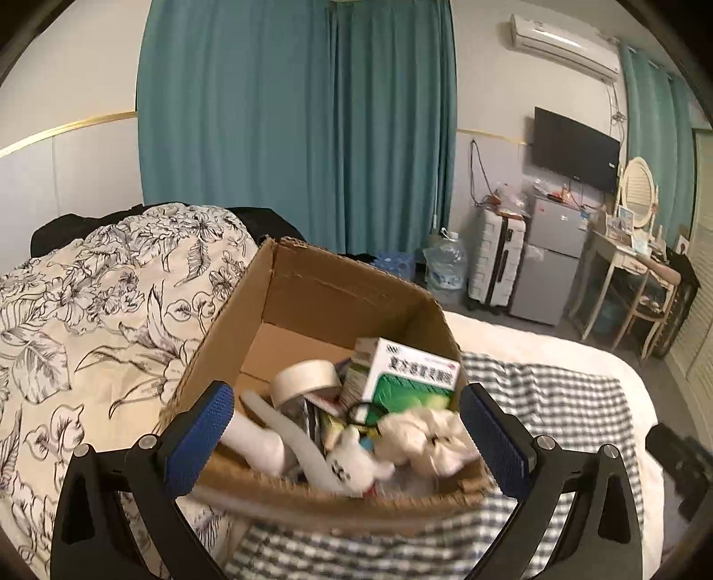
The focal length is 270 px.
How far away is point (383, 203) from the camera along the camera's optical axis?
6.488 ft

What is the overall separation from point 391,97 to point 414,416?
2109 millimetres

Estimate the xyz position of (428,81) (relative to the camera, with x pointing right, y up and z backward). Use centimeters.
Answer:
(58.7, 157.9, -138.8)

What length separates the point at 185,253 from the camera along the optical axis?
36.1cm

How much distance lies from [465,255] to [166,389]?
171.0cm

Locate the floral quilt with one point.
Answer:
[103,321]

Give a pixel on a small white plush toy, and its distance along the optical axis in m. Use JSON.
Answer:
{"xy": [357, 464], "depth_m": 0.180}

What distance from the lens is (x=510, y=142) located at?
4.407ft

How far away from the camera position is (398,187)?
6.149ft

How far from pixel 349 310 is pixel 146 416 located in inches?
10.74

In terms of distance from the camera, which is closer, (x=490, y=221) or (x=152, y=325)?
(x=152, y=325)

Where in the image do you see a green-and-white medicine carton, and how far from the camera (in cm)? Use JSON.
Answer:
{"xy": [408, 379], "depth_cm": 22.5}

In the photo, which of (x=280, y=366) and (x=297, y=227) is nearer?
(x=280, y=366)

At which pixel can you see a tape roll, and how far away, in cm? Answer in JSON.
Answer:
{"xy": [305, 379], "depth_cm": 25.3}

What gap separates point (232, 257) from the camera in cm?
42.6

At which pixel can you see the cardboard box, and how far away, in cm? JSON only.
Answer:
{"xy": [339, 286], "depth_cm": 34.2}

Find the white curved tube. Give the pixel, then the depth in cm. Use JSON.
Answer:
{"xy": [285, 431], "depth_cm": 22.4}

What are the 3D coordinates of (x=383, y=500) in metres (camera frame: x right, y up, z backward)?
(0.021, -0.105, -0.120)

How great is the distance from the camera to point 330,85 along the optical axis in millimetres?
1545

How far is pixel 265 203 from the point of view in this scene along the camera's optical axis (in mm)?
1395

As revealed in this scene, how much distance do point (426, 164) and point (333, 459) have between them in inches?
78.27

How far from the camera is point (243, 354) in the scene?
304mm

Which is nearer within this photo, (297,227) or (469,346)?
(469,346)
